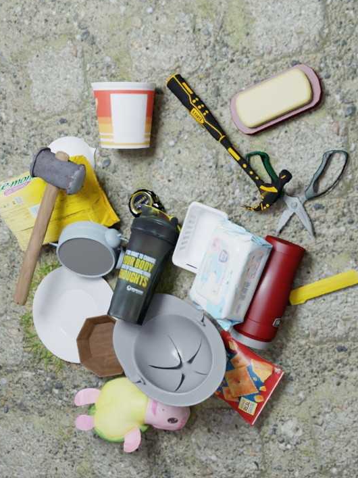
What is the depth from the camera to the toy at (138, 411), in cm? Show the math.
Edges: (85, 388), (174, 430)
Physical span across the line of sight ≈ 19.9 cm
Span in the image = √((174 − 85)² + (430 − 388)²) = 98 px
Focal length ≈ 620 px
Distance = focal length × physical span / span in the image = 620 × 19.9 / 98 = 125.9 cm
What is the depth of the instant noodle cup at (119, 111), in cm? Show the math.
Edges: (123, 81), (123, 148)
Physical span across the line of sight ≈ 13.0 cm
Span in the image = 148 − 81 = 67 px
Distance = focal length × physical span / span in the image = 620 × 13.0 / 67 = 120.3 cm
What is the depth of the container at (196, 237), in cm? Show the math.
Edges: (210, 206), (184, 269)
Physical span across the line of sight ≈ 13.1 cm
Span in the image = √((210 − 184)² + (269 − 206)²) = 68 px
Distance = focal length × physical span / span in the image = 620 × 13.1 / 68 = 119.4 cm
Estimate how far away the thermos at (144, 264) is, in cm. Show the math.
Edges: (161, 210), (124, 321)
Physical span across the line of sight ≈ 22.4 cm
Span in the image = √((161 − 124)² + (321 − 210)²) = 117 px
Distance = focal length × physical span / span in the image = 620 × 22.4 / 117 = 118.7 cm
